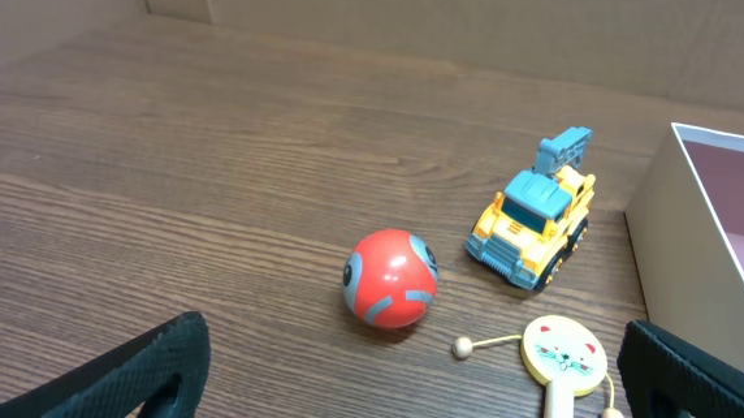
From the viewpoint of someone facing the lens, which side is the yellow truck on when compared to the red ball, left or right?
Left.
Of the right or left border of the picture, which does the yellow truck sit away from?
Left.
